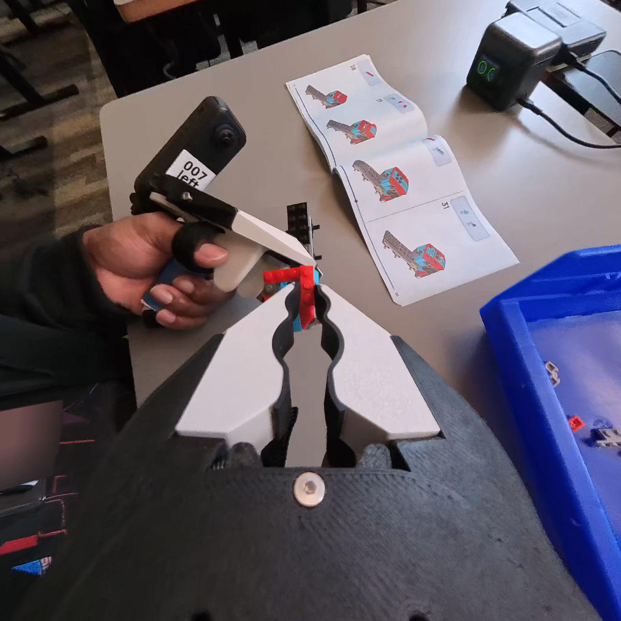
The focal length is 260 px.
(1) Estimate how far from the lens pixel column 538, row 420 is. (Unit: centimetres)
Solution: Its depth is about 17.1 cm.
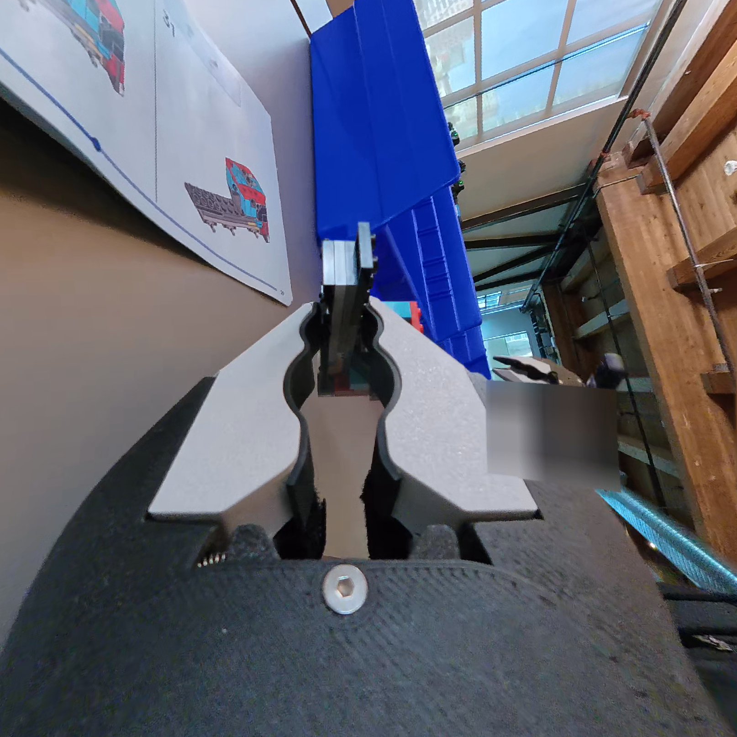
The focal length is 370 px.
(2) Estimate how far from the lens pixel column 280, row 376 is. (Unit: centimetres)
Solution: Its depth is about 9.3 cm.
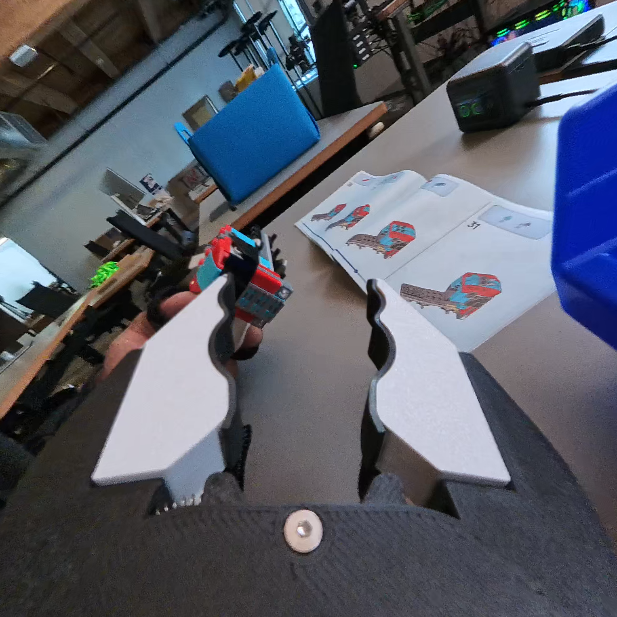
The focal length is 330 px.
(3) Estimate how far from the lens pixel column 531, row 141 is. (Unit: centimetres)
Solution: Its depth is about 30.0 cm.
